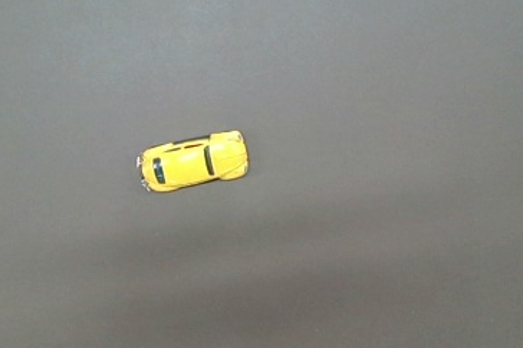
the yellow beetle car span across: 4.6 cm
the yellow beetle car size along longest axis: 11.0 cm
